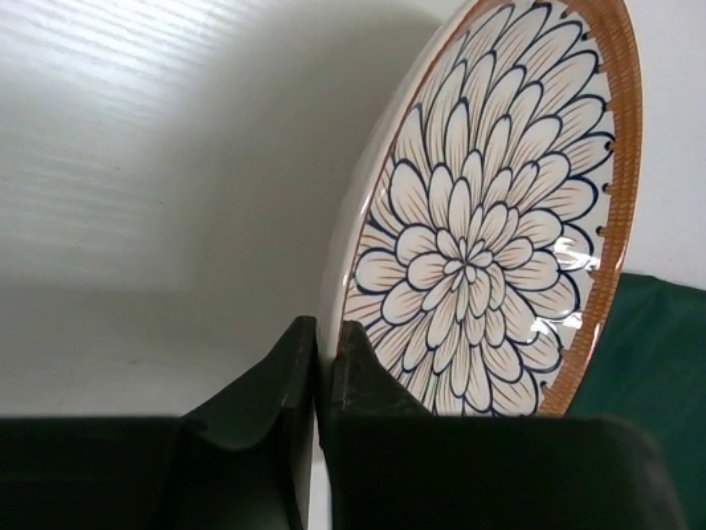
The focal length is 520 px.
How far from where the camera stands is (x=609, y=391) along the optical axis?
0.387m

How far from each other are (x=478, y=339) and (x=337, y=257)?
0.431 ft

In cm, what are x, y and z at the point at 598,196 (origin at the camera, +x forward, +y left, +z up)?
(24.4, -11.5, 3.2)

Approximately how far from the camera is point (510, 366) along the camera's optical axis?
245 millimetres

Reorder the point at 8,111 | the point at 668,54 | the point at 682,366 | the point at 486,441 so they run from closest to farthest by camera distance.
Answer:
the point at 486,441
the point at 8,111
the point at 668,54
the point at 682,366

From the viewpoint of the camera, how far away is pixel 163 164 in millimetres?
176

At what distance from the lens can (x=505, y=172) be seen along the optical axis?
21.3cm

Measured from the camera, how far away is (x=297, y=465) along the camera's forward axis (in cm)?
8.6

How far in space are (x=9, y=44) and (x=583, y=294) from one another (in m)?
0.251

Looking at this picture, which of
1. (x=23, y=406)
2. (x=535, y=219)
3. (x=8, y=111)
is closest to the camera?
(x=8, y=111)

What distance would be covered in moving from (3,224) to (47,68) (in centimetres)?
4.9

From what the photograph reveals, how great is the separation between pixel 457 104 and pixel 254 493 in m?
0.153

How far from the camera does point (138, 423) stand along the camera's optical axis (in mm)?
34

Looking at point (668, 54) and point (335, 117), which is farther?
point (668, 54)

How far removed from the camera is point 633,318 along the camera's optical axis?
14.65 inches

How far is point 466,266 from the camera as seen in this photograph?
0.216 meters

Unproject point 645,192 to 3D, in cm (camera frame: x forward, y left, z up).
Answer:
(34.2, -19.3, 4.7)

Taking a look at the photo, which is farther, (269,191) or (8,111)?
(269,191)

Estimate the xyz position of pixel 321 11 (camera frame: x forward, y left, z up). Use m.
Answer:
(0.189, 0.012, 0.092)

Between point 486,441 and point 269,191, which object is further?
point 269,191

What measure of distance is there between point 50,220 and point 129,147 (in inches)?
1.33

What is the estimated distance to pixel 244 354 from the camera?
21.6 centimetres

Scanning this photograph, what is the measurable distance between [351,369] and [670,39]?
318 mm
